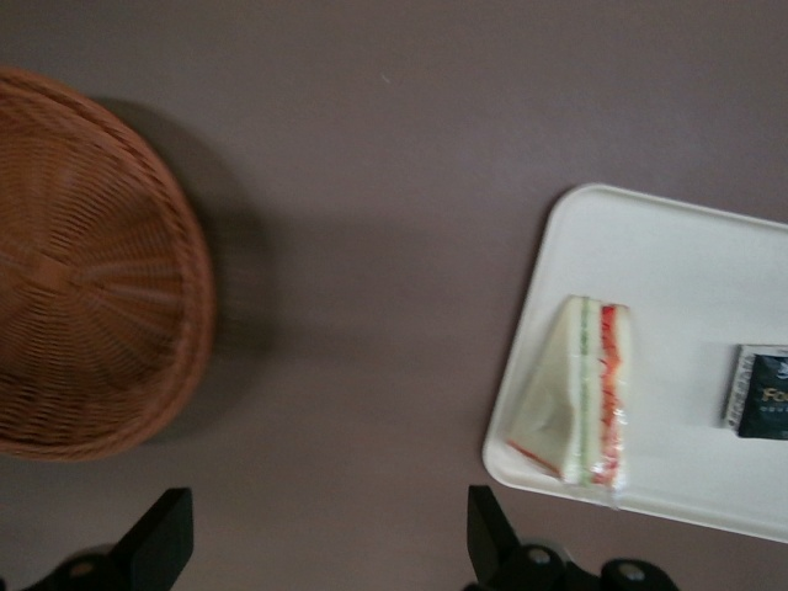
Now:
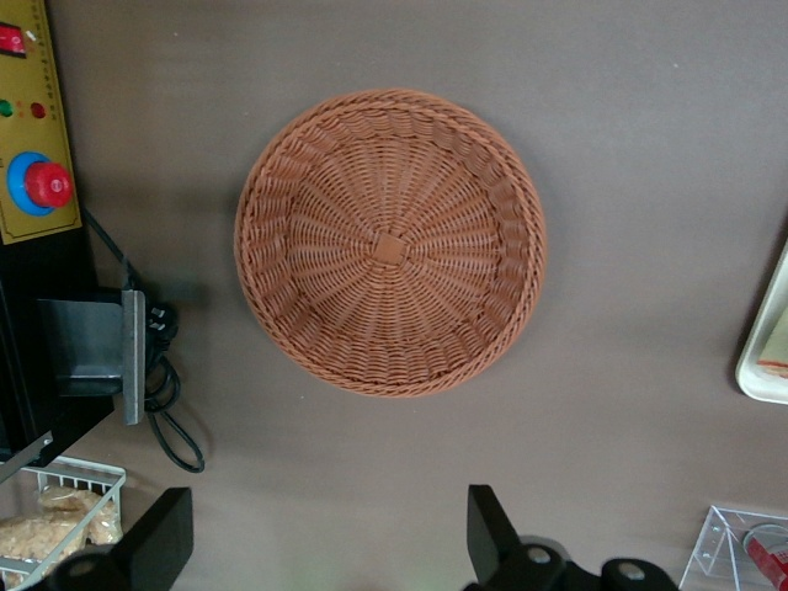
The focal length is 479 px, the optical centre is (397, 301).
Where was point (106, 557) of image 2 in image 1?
on the gripper
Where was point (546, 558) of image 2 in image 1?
on the gripper
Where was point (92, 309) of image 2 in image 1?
out of view
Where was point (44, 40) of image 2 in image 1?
out of view
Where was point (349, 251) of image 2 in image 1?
[4, 274]
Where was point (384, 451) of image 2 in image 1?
[81, 522]
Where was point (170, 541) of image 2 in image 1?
on the gripper
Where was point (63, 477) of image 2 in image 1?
out of view
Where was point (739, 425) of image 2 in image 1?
hidden
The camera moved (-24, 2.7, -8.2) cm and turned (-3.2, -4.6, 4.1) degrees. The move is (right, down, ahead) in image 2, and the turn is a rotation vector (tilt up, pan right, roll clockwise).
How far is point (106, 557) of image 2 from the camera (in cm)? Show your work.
Same point in image 1: it moves with the camera, so can't triangulate
Depth ≈ 10.7 cm
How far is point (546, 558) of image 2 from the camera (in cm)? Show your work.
Same point in image 1: it moves with the camera, so can't triangulate
Depth ≈ 10.0 cm
